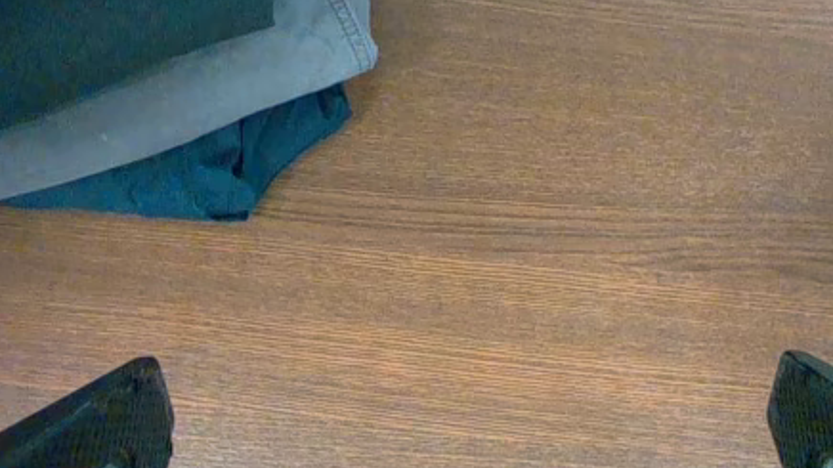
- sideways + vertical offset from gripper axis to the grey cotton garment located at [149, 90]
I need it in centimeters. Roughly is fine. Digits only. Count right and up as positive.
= [-17, -3]
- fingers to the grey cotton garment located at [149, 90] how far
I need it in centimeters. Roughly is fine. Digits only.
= 28
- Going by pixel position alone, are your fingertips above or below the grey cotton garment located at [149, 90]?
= below
